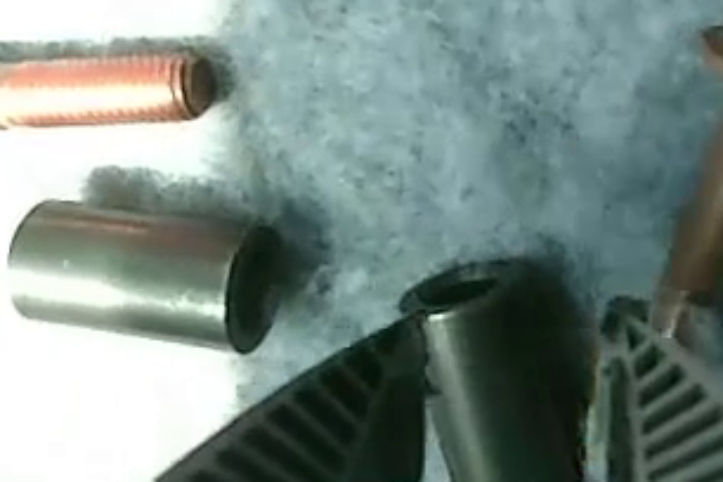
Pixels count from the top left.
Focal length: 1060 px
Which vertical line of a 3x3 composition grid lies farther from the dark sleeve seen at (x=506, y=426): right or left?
left
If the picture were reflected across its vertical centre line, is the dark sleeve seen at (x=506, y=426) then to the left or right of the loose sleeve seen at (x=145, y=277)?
left
